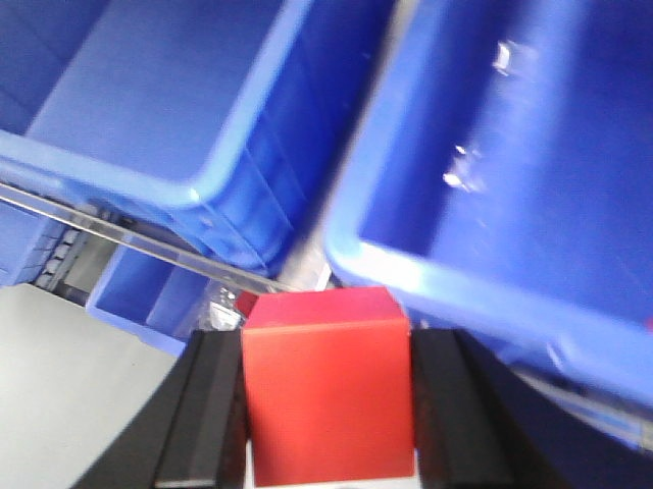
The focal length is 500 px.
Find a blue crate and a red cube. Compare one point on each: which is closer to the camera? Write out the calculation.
Blue crate: pixel (191, 116), depth ≈ 48.3 cm
Red cube: pixel (328, 354), depth ≈ 10.0 cm
Depths: 10.0 < 48.3
Answer: red cube
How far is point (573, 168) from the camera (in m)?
0.42
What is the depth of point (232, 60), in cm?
50.2
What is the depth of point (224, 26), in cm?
52.1
